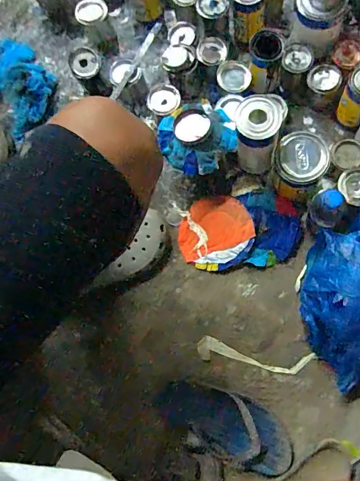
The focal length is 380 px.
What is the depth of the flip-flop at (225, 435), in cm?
75.6
